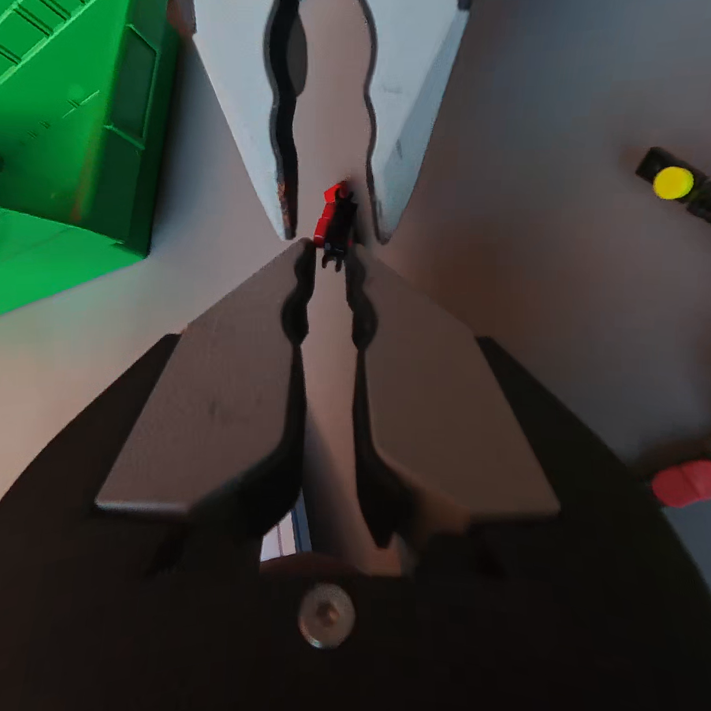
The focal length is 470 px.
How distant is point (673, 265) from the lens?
0.442 feet

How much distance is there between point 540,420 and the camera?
8.1cm

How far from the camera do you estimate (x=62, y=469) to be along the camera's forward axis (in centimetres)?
7.0

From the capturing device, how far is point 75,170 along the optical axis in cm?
34.1

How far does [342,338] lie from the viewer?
0.611ft

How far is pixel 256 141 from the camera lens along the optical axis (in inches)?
4.97

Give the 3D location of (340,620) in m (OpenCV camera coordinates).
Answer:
(-0.002, 0.028, 0.056)

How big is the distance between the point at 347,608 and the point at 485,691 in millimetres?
15

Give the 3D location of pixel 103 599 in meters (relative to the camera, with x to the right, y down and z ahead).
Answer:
(-0.030, 0.028, 0.058)

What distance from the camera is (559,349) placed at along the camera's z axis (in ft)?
0.479

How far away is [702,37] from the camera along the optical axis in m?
0.139

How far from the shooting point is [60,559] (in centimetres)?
6.1

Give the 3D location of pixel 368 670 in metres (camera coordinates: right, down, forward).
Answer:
(0.001, 0.030, 0.051)
